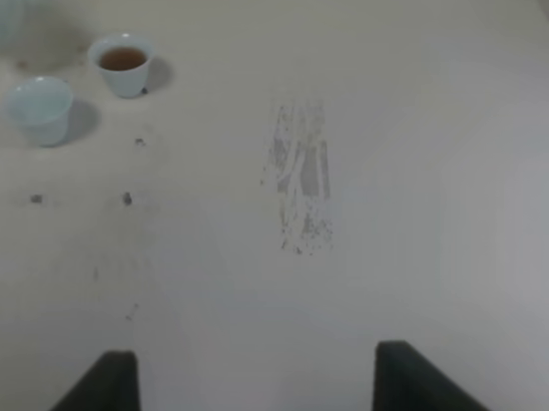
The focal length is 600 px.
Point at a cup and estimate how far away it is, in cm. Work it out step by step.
Position in the image: (126, 84)
Opposite edges: (108, 36), (144, 86)
Size in pixels = √((144 − 108)² + (86 − 36)²) = 62 px
True size ≈ 5.3 cm
Distance from the camera = focal length × true size ÷ size in pixels = 600 × 5.3 ÷ 62 = 51.3 cm
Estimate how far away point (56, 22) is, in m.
0.627
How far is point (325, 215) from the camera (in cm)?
46.4
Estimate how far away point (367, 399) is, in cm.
37.3
